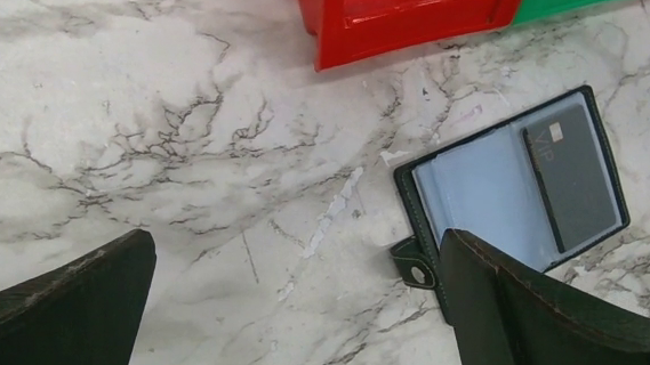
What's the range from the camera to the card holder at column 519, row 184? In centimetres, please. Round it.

About 31 centimetres from the camera.

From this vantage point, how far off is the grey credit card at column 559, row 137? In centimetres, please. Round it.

32 centimetres from the camera.

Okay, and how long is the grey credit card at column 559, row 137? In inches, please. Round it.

I'd put the grey credit card at column 559, row 137 at 3 inches.

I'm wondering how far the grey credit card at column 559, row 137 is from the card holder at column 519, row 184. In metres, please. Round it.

About 0.04 metres.

